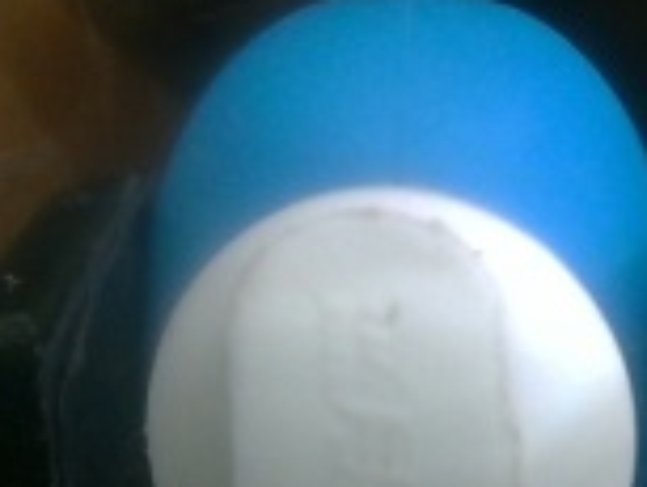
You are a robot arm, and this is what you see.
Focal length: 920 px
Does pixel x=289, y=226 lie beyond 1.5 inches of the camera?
yes

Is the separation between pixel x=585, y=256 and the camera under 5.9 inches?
yes

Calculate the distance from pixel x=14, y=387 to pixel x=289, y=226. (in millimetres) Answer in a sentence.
The vector from pixel x=14, y=387 to pixel x=289, y=226 has a length of 24 millimetres.

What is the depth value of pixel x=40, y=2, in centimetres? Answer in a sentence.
The depth of pixel x=40, y=2 is 13.8 centimetres.

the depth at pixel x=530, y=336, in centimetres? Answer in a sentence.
Pixel x=530, y=336 is at a depth of 6.8 centimetres.

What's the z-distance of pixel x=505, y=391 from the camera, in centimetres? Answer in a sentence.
In this image, the depth of pixel x=505, y=391 is roughly 6.8 centimetres.

